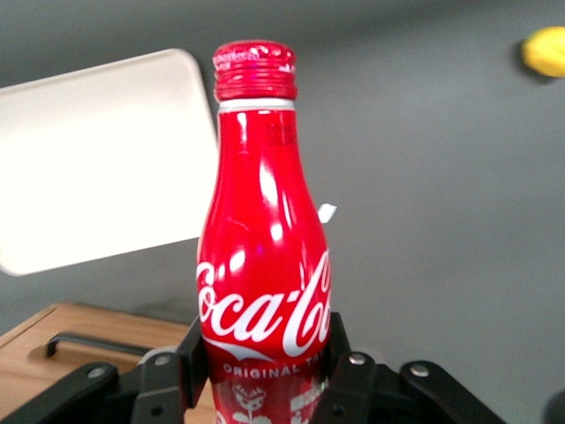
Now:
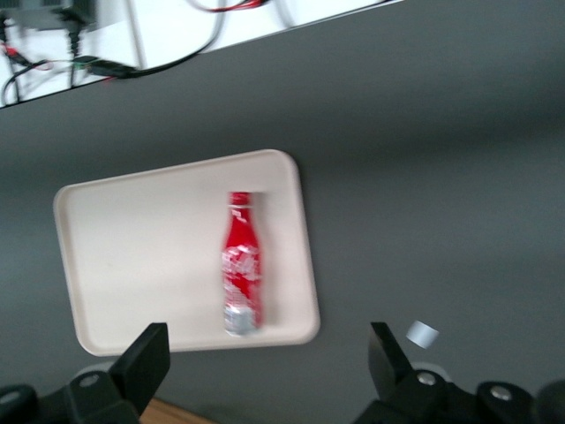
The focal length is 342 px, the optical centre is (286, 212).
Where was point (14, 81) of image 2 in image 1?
out of view
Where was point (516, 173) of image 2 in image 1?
[407, 61]
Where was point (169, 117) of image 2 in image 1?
[69, 14]
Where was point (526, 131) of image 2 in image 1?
[415, 20]
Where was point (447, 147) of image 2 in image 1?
[348, 37]
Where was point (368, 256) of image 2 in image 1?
hidden
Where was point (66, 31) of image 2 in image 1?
out of view
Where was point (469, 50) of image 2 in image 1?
out of view
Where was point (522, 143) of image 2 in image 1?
[412, 32]
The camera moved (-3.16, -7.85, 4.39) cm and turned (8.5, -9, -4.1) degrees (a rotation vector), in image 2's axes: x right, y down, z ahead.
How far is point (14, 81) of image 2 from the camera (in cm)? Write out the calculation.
Match in image 1: out of view, so can't triangulate
Depth ≈ 54.2 cm
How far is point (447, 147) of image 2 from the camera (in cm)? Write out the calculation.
Match in image 1: (348, 37)
Lens distortion: small
With the camera's turn undone = (348, 37) rotated by (-8.5, 9, 4.1) degrees = (410, 98)
Shift in y = 98 - 147 = -49 px
Pixels from centre = 98 - 212 = -114 px
Depth = (focal length * move down - pixels from centre * move ahead) / shift = (342 * (-7.85) - (-114) * 4.39) / (-49) = (-2684.7 - (-500.46)) / (-49) = -2184.24 / (-49) = 44.6 cm
